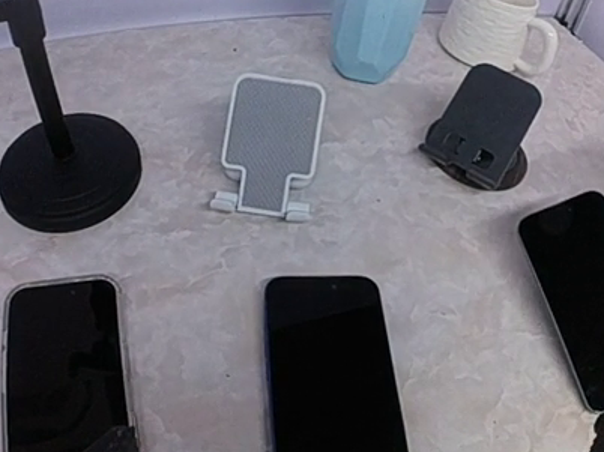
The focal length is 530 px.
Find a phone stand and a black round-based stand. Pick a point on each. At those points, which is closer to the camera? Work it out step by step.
Phone stand: at (475, 138), depth ≈ 42.2 cm
Black round-based stand: at (51, 194), depth ≈ 31.6 cm
Comparison: 31.6 < 42.2
Answer: black round-based stand
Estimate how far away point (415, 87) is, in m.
0.52
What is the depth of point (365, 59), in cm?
47.6
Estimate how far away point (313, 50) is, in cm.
53.1
